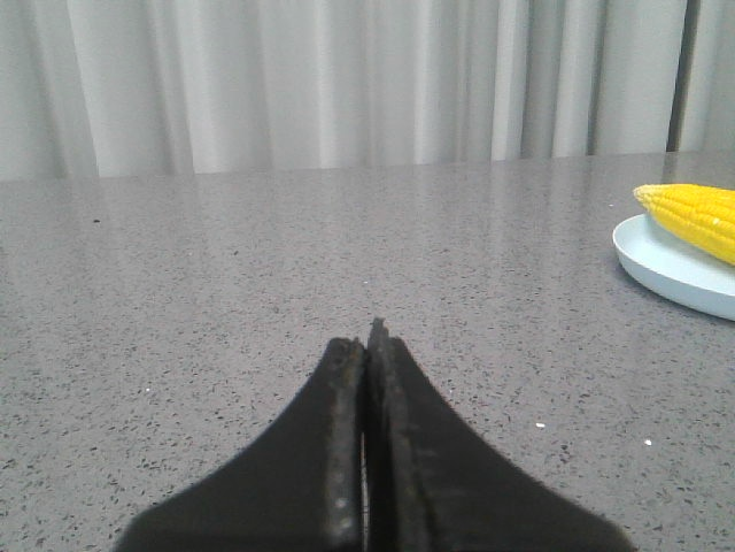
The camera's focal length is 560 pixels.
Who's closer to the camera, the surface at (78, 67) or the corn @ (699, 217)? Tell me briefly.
the corn @ (699, 217)
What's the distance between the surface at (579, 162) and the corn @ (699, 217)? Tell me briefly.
Just about 35.8 cm.
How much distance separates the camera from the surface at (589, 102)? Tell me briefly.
Looks like 77.1 cm.
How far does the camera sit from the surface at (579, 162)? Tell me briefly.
Around 74.1 cm.
